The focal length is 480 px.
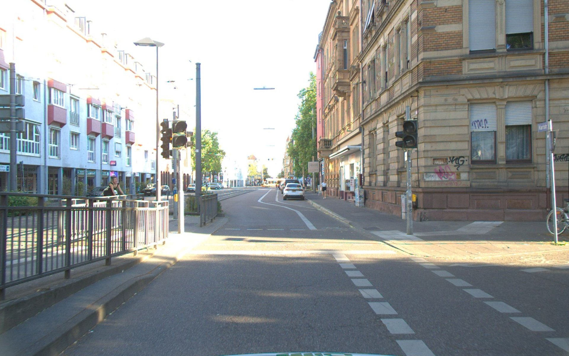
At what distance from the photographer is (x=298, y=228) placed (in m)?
15.9

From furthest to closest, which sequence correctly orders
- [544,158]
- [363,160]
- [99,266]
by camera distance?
[363,160] → [544,158] → [99,266]

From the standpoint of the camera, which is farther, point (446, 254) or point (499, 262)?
point (446, 254)

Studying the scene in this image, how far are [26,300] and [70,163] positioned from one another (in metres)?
44.7

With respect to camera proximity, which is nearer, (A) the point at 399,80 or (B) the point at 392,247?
(B) the point at 392,247

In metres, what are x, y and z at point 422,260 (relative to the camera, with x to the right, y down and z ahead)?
(2.47, 1.51, 8.87)

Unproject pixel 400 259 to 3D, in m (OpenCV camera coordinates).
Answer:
(2.11, 1.53, 9.06)

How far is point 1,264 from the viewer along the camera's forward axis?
4357mm

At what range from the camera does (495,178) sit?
16734mm

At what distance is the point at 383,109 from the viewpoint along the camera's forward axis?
22866 millimetres

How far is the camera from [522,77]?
16206 mm

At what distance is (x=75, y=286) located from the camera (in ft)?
18.3

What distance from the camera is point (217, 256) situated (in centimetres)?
946

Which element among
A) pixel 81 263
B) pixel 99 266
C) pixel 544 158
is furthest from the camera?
pixel 544 158

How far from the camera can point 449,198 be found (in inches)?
665

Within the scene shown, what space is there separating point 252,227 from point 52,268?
10671 mm

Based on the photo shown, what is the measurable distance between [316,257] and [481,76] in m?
10.6

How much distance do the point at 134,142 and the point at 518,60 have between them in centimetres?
5545

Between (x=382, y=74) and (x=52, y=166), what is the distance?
31693 mm

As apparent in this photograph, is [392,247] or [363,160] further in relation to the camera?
[363,160]

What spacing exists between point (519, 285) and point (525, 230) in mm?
7500

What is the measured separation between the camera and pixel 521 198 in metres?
16.4

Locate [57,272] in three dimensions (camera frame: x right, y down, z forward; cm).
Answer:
(-261, 104, 538)
